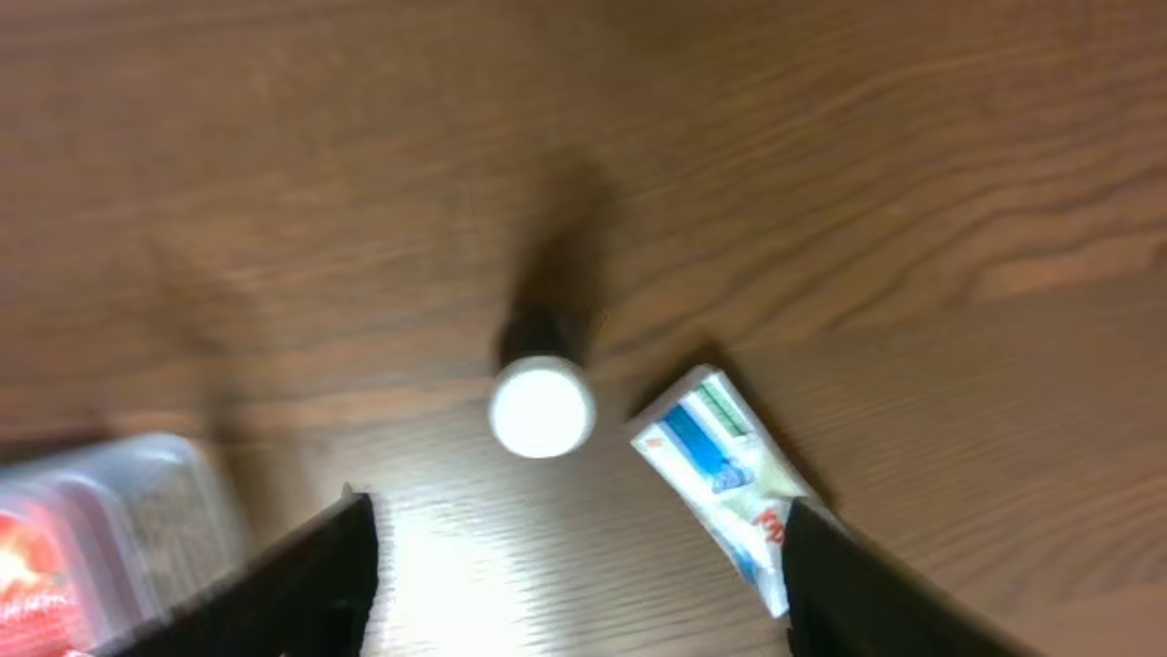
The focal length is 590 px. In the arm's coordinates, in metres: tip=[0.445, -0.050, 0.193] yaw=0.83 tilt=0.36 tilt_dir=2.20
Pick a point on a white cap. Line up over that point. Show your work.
White cap: pixel (540, 400)
Spot straight below the gripper: (557, 417)
Offset right in the picture: about -0.005 m
Offset up in the picture: about 0.006 m
Picture right, in the arm's axes = (cos(yaw), sin(yaw)) = (cos(0.83), sin(0.83)) = (0.675, 0.738)
Picture up, in the arm's axes = (-sin(yaw), cos(yaw)) = (-0.738, 0.675)
Move = offset right * picture right + offset up * picture up = -0.005 * (0.675, 0.738) + 0.006 * (-0.738, 0.675) = (-0.008, 0.000) m
New position = tip + move = (0.445, -0.050) + (-0.008, 0.000) = (0.437, -0.050) m
Distance to move = sqrt((-0.008)^2 + 0.000^2) = 0.008 m
Lined up to begin with (within 0.02 m)? 0.008 < 0.02, so yes
